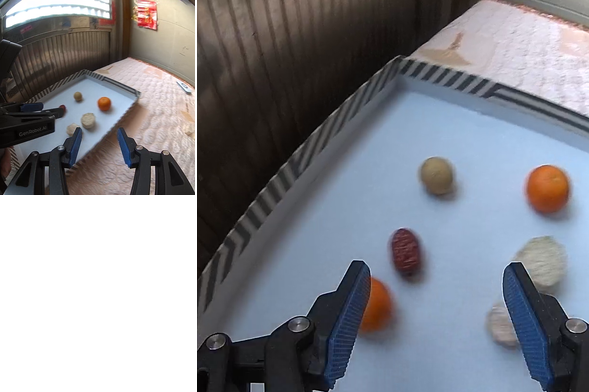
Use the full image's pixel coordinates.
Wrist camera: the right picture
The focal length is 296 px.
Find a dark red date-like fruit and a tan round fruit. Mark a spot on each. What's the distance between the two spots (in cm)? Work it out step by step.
Dark red date-like fruit: at (407, 251), depth: about 16.5 cm
Tan round fruit: at (437, 175), depth: about 19.4 cm
Difference across the image: about 4.9 cm
Depth difference = 19.4 - 16.5 = 2.9 cm
Straight-line distance = sqrt(difference across the image^2 + depth difference^2) = sqrt(4.9^2 + 2.9^2) = 5.7 cm
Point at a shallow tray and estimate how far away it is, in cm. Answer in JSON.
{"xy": [325, 135], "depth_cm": 19.7}
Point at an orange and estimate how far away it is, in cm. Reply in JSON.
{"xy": [548, 189], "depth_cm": 18.7}
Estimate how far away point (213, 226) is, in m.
0.25
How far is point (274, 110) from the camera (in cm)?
29.7
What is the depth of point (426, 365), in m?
0.14
